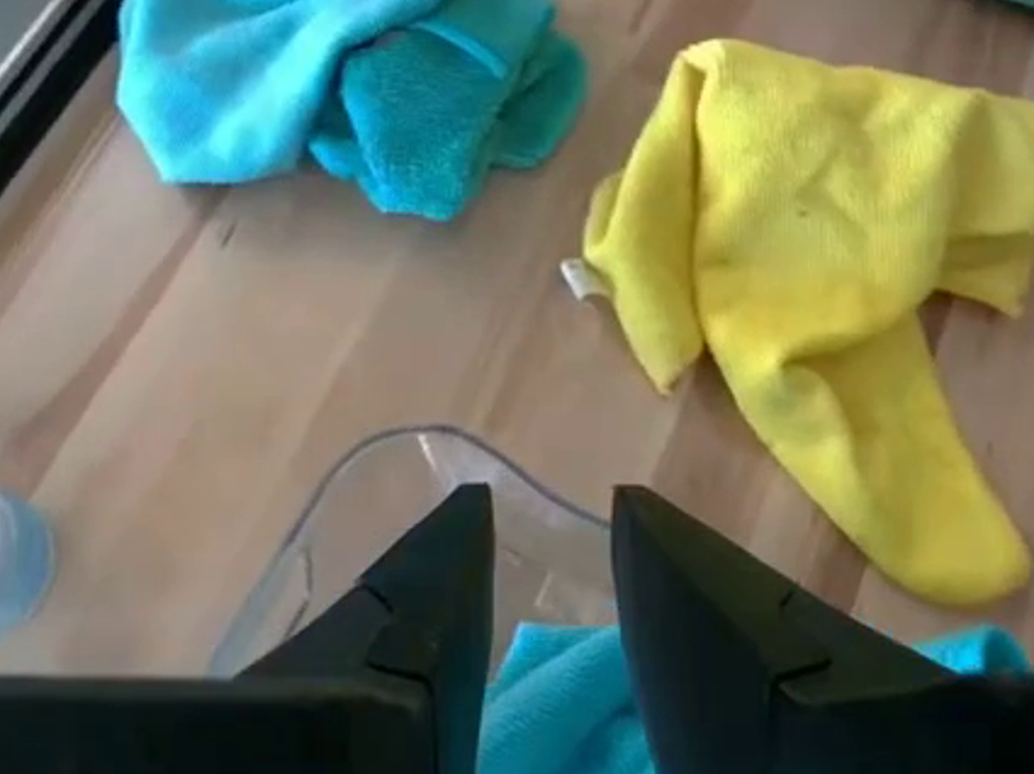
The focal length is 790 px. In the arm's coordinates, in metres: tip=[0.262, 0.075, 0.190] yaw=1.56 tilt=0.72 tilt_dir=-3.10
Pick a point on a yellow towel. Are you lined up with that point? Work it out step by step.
Yellow towel: pixel (828, 191)
Spot straight below the gripper: (543, 624)
Offset right in the image ≈ 0.115 m
Offset up in the image ≈ 0.162 m
Image right, in the arm's axes = (cos(yaw), sin(yaw)) = (cos(1.56), sin(1.56)) = (0.011, 1.000)
Image up, in the arm's axes = (-sin(yaw), cos(yaw)) = (-1.000, 0.011)
Move = offset right * image right + offset up * image up = 0.115 * (0.011, 1.000) + 0.162 * (-1.000, 0.011) = (-0.161, 0.117) m
Goal = tip + move = (0.262, 0.075) + (-0.161, 0.117) = (0.101, 0.192) m
Distance to move = sqrt((-0.161)^2 + 0.117^2) = 0.199 m
Lined up (within 0.02 m)? 0.199 >= 0.02, so no
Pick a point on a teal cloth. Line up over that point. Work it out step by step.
Teal cloth: pixel (568, 770)
Spot straight below the gripper: (543, 624)
Offset right in the image ≈ 0.006 m
Offset up in the image ≈ -0.045 m
Image right, in the arm's axes = (cos(yaw), sin(yaw)) = (cos(1.56), sin(1.56)) = (0.011, 1.000)
Image up, in the arm's axes = (-sin(yaw), cos(yaw)) = (-1.000, 0.011)
Move = offset right * image right + offset up * image up = 0.006 * (0.011, 1.000) + (-0.045) * (-1.000, 0.011) = (0.045, 0.006) m
Goal = tip + move = (0.262, 0.075) + (0.045, 0.006) = (0.307, 0.081) m
Distance to move = sqrt(0.045^2 + 0.006^2) = 0.045 m
Lined up before the move (within 0.02 m)? 0.045 >= 0.02, so no
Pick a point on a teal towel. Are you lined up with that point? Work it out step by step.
Teal towel: pixel (461, 93)
Spot straight below the gripper: (543, 624)
Offset right in the image ≈ -0.028 m
Offset up in the image ≈ 0.198 m
Image right, in the arm's axes = (cos(yaw), sin(yaw)) = (cos(1.56), sin(1.56)) = (0.011, 1.000)
Image up, in the arm's axes = (-sin(yaw), cos(yaw)) = (-1.000, 0.011)
Move = offset right * image right + offset up * image up = -0.028 * (0.011, 1.000) + 0.198 * (-1.000, 0.011) = (-0.198, -0.026) m
Goal = tip + move = (0.262, 0.075) + (-0.198, -0.026) = (0.064, 0.049) m
Distance to move = sqrt((-0.198)^2 + (-0.026)^2) = 0.200 m
Lined up (within 0.02 m)? 0.200 >= 0.02, so no
